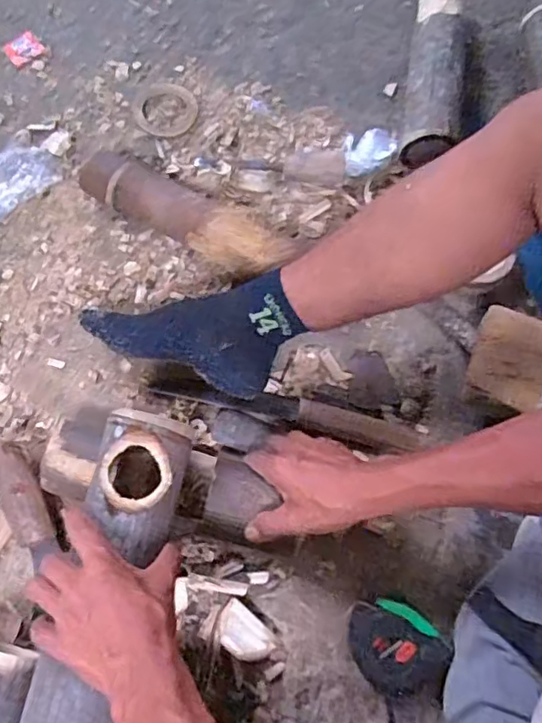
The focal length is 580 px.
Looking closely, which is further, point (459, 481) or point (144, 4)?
point (144, 4)

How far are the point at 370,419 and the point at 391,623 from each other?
0.653 ft

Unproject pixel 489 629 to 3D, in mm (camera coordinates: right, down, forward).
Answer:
(183, 226, 542)

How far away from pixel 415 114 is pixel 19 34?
1.993 feet

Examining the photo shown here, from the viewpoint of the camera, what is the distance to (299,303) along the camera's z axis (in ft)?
1.948

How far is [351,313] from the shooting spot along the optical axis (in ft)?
1.930

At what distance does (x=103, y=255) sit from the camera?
0.724 m

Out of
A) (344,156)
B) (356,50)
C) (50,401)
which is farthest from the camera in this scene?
(356,50)

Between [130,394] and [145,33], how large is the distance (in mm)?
565

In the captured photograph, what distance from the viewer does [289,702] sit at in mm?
599

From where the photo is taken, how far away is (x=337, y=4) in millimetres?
918

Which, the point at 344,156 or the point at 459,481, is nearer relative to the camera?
the point at 459,481

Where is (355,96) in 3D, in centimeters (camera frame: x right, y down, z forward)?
(12.5, -40.1, 85.1)

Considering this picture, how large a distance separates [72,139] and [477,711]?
0.791 m

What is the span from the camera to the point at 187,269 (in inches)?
28.76

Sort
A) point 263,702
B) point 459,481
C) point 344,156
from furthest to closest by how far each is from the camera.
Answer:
point 344,156, point 263,702, point 459,481

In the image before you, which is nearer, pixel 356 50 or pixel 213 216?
pixel 213 216

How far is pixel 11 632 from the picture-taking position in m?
0.582

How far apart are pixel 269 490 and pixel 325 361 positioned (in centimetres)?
19.3

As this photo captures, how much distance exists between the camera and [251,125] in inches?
31.73

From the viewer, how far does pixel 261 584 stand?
2.035ft

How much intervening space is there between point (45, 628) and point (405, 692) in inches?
13.33

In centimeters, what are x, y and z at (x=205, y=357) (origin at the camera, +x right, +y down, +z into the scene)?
(-7.3, -0.7, 62.6)
